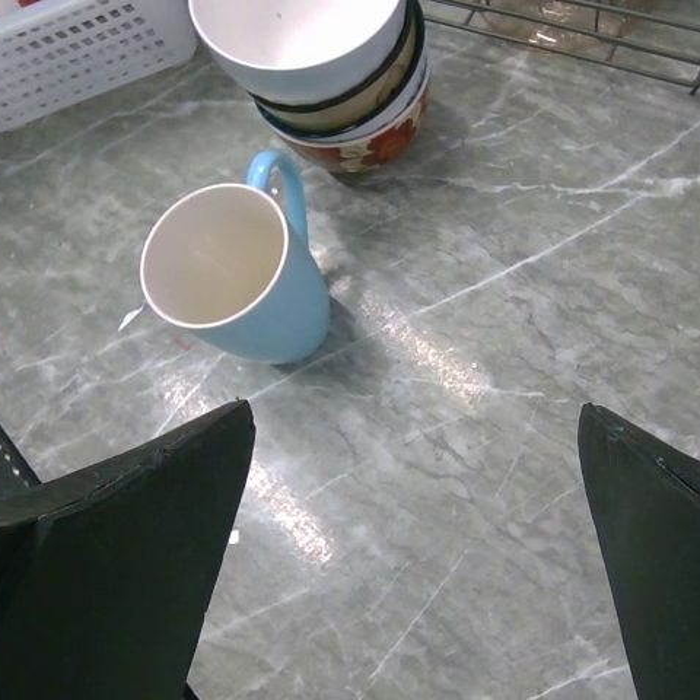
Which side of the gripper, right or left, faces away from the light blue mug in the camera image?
Right
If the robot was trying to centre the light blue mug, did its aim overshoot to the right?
Yes
